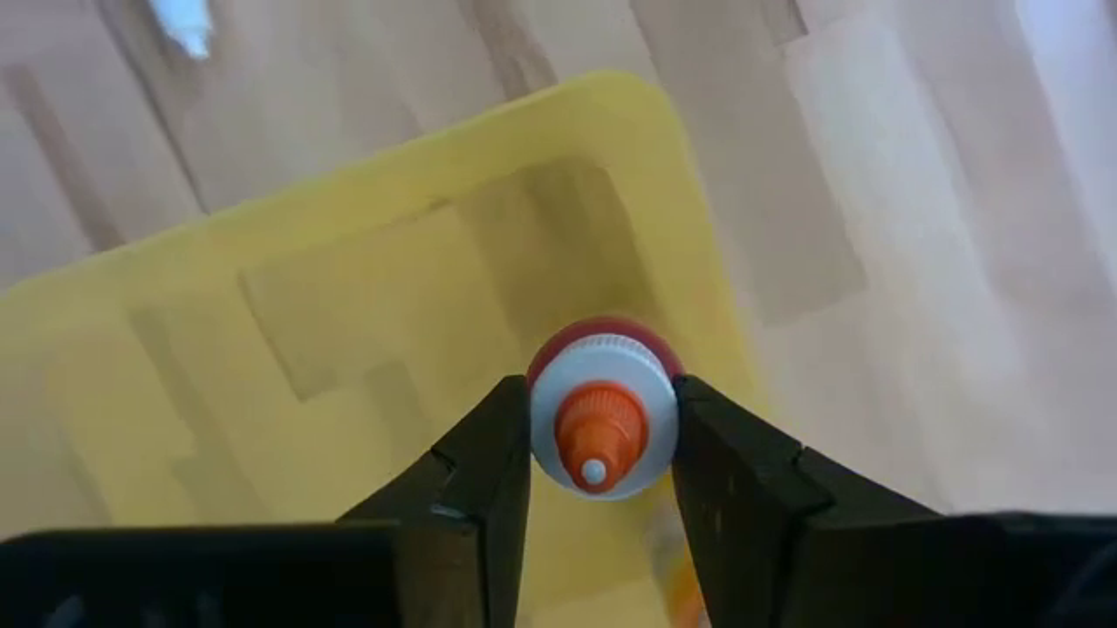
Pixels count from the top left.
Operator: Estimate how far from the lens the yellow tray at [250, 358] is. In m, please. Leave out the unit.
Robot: 0.216
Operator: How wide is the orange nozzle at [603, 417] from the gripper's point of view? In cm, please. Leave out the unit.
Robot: 1.6
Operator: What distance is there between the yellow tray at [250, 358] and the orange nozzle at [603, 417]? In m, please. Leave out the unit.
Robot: 0.178
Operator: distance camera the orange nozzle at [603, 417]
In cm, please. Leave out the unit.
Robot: 8.8
